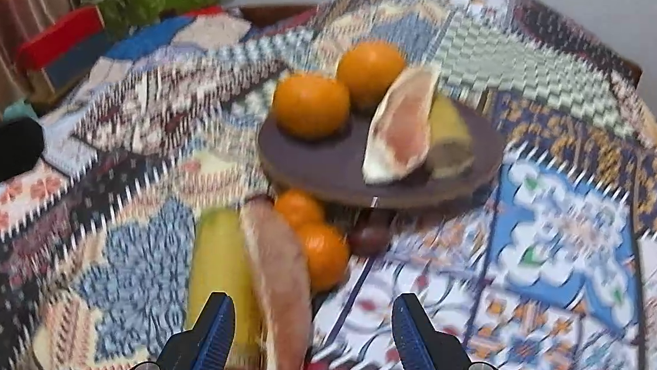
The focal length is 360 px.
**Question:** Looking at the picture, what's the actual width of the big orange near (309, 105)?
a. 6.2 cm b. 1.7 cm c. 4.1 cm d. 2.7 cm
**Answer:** a

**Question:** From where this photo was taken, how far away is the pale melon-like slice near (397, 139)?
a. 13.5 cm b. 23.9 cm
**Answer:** b

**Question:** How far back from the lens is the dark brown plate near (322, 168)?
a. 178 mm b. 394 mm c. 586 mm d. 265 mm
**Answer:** d

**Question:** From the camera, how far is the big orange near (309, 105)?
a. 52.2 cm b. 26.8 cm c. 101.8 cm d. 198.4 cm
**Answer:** b

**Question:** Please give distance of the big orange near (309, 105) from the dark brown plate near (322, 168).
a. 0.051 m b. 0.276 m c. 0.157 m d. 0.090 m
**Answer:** a

